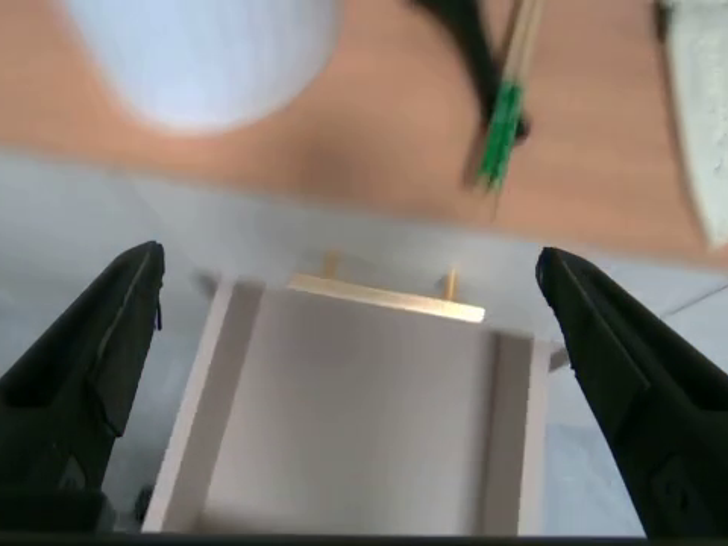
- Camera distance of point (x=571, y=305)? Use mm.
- Point (x=571, y=305) sits about 112 mm away.
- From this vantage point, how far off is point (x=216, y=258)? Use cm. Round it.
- Depth: 45 cm.
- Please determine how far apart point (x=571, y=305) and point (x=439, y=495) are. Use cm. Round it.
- They're about 54 cm apart.
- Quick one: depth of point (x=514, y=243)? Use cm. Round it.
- Roughly 32 cm from the viewpoint.
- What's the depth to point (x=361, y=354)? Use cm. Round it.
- Depth: 64 cm.
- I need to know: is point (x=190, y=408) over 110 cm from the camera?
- No.
